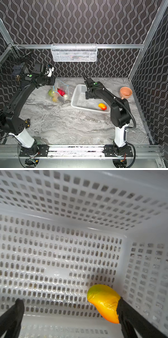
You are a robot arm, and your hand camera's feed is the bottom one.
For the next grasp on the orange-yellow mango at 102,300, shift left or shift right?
Right.
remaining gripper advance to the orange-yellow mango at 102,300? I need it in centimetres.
4.7 cm.
